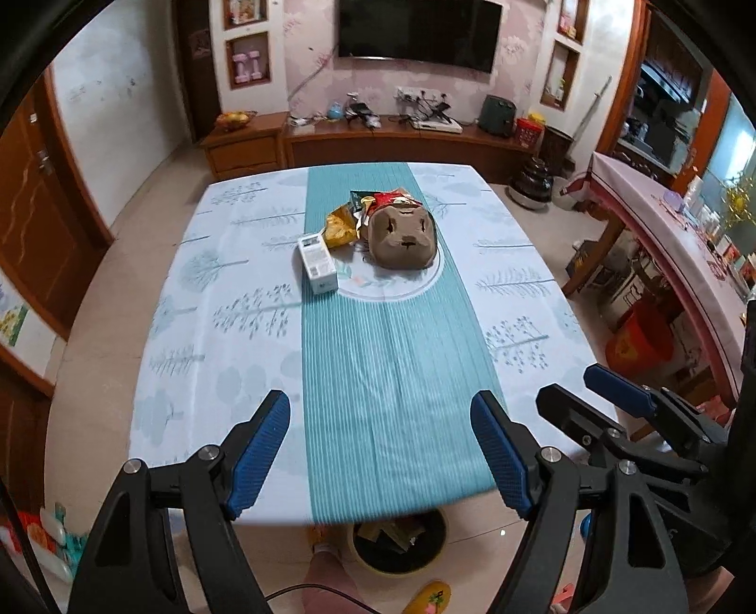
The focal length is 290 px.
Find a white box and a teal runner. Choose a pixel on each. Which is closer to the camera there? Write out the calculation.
White box: pixel (316, 256), depth ~ 37.0 cm
Teal runner: pixel (392, 374), depth ~ 32.0 cm
Depths: 32.0 < 37.0
Closer: teal runner
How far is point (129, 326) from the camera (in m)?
1.05
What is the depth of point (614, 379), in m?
0.14
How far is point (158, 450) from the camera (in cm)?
24.1
